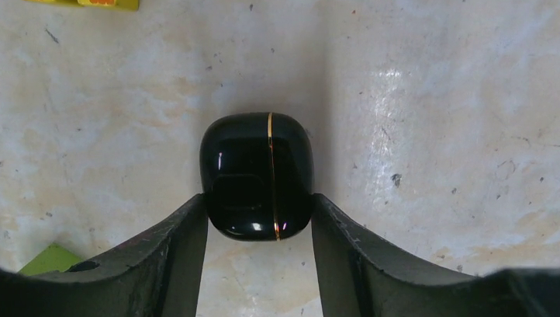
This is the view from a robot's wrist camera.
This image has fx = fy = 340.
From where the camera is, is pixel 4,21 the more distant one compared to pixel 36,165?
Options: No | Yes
No
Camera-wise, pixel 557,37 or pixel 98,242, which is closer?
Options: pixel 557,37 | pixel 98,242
pixel 557,37
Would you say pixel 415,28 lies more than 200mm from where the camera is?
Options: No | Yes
No
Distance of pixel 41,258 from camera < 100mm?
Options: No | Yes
No
